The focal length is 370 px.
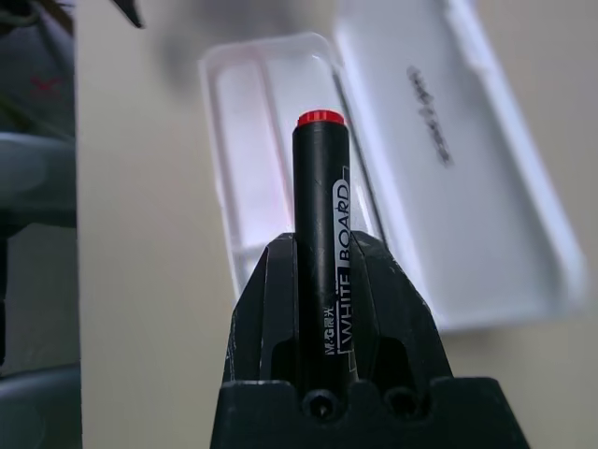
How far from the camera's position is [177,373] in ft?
0.586

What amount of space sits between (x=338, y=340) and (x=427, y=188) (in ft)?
0.317

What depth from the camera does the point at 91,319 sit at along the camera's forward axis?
7.31 inches

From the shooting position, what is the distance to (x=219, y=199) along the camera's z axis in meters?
0.209

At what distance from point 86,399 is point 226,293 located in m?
0.082

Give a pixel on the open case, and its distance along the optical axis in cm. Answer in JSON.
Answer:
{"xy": [401, 151], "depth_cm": 19.2}

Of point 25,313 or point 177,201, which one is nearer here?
point 177,201

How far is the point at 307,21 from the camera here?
25.1cm

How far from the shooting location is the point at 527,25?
0.814 ft

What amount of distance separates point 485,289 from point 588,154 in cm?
14.0

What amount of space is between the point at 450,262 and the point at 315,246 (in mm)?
78

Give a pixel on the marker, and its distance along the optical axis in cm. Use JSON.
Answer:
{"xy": [321, 243], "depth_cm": 11.7}

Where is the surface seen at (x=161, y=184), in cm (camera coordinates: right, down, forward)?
(-7.6, -2.3, 21.1)

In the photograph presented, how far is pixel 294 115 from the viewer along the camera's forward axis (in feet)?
0.736

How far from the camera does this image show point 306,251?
0.386ft

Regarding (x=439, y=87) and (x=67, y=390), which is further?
(x=67, y=390)

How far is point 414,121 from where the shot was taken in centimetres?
18.1

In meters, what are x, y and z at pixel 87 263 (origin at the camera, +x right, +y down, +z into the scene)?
(-0.110, 0.021, 0.195)

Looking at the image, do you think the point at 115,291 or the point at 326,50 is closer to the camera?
the point at 115,291
